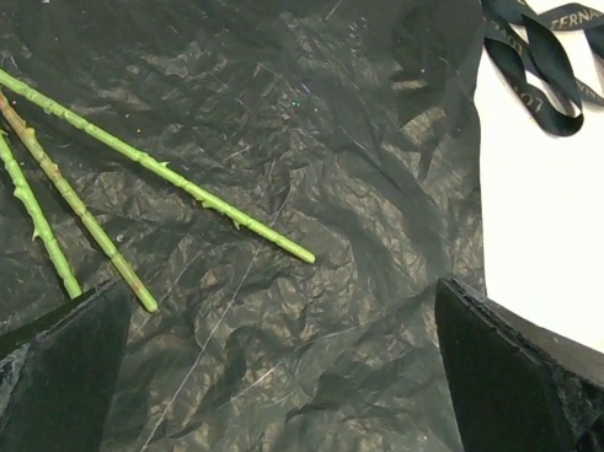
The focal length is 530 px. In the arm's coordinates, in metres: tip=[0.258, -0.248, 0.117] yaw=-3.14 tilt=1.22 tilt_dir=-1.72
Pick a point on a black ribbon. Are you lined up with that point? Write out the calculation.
Black ribbon: pixel (519, 55)
Going straight down, the gripper lands at: (193, 335)
Offset right in the image ≈ 0.219 m
Offset up in the image ≈ 0.205 m
Image right, in the arm's axes = (cos(yaw), sin(yaw)) = (cos(-3.14), sin(-3.14)) = (-1.000, -0.002)
Image up, in the arm's axes = (-sin(yaw), cos(yaw)) = (0.002, -1.000)
Move = offset right × image right + offset up × image up = 0.219 × (-1.000, -0.002) + 0.205 × (0.002, -1.000) = (-0.219, -0.205) m
New position = tip + move = (0.258, -0.248) + (-0.219, -0.205) = (0.039, -0.453) m
Distance to move = √((-0.219)² + (-0.205)²) = 0.300 m
Lined up (within 0.02 m)? 0.300 ≥ 0.02, so no
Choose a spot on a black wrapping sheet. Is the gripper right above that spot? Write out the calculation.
Black wrapping sheet: pixel (266, 52)
Going straight down, the gripper lands at: (193, 335)
Offset right in the image ≈ 0.028 m
Offset up in the image ≈ 0.152 m
Image right, in the arm's axes = (cos(yaw), sin(yaw)) = (cos(-3.14), sin(-3.14)) = (-1.000, -0.002)
Image up, in the arm's axes = (-sin(yaw), cos(yaw)) = (0.002, -1.000)
Move = offset right × image right + offset up × image up = 0.028 × (-1.000, -0.002) + 0.152 × (0.002, -1.000) = (-0.028, -0.152) m
New position = tip + move = (0.258, -0.248) + (-0.028, -0.152) = (0.230, -0.400) m
Distance to move = √((-0.028)² + (-0.152)²) = 0.155 m
Lined up (within 0.02 m)? 0.155 ≥ 0.02, so no
